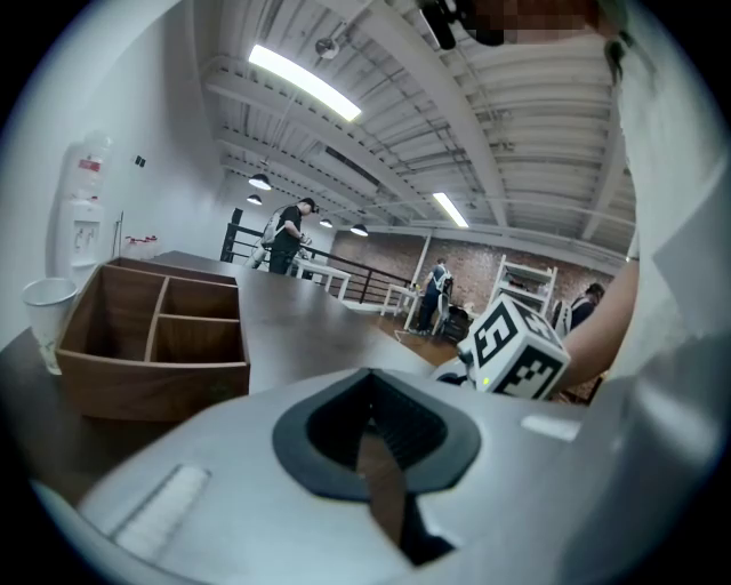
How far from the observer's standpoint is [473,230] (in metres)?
3.444

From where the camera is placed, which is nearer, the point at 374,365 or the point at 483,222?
the point at 374,365

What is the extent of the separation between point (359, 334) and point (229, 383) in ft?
1.231

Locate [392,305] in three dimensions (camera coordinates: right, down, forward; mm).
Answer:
(677, 455, 4295)

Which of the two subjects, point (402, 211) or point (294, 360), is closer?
point (294, 360)

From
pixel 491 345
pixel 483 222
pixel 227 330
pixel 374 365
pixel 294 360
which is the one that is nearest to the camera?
pixel 491 345

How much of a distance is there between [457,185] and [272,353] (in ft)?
11.506

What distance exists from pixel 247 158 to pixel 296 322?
17.176ft

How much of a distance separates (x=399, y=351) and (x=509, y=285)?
120.63 inches

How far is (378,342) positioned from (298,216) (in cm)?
186.8

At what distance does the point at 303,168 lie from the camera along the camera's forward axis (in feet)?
10.803

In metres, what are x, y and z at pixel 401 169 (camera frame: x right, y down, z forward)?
(0.655, -2.145, 2.756)

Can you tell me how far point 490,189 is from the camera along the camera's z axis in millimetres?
1897

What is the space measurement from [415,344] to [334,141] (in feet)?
10.992

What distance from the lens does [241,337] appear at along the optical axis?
0.157m

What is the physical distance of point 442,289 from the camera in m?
2.939

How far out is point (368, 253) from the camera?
5196 mm

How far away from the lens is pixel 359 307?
3.655 meters

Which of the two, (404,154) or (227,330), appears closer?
(227,330)

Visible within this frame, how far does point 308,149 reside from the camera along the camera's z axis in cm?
275.2

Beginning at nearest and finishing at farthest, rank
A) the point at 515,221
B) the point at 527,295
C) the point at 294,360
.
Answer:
the point at 294,360
the point at 527,295
the point at 515,221

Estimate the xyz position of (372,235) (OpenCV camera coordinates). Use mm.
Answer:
(232, -1603, 5225)

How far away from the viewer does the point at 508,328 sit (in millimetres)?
117
